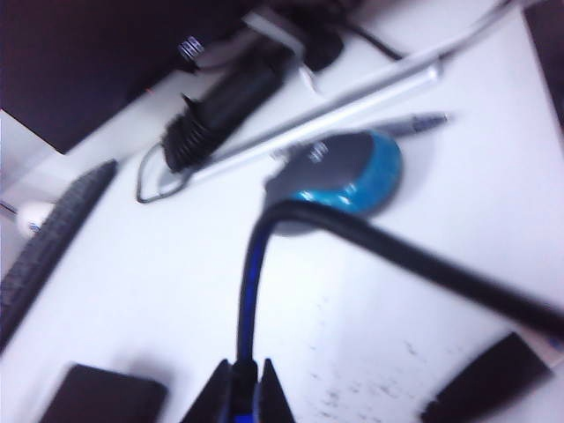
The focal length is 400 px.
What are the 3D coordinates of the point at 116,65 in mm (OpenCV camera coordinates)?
(-158, -134, 374)

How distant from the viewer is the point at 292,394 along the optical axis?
0.597 ft

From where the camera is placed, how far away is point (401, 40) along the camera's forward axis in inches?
12.32

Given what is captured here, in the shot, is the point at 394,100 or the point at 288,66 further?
the point at 288,66

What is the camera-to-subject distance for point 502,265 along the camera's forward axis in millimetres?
157

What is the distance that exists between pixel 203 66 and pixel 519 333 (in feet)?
1.358

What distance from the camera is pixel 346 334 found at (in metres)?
0.183

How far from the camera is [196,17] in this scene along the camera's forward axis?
12.78 inches

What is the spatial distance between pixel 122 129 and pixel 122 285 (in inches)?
11.54

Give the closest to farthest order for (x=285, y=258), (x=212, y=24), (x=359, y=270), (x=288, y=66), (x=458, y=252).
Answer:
(x=458, y=252) → (x=359, y=270) → (x=285, y=258) → (x=212, y=24) → (x=288, y=66)

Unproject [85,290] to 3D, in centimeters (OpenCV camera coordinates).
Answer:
(-20.3, 8.1, 40.6)

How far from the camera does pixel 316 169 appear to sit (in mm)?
215

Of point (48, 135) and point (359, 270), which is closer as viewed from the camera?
point (359, 270)

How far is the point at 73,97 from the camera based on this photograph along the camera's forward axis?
42.0 centimetres

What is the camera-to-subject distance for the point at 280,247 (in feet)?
0.827

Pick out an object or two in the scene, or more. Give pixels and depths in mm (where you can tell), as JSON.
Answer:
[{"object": "data cable", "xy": [251, 265]}, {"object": "table", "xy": [159, 308], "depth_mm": 298}, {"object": "portable hard drive", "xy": [110, 395], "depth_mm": 233}]

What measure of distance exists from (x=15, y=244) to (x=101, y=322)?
63.6 cm

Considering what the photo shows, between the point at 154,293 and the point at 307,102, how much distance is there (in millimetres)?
204
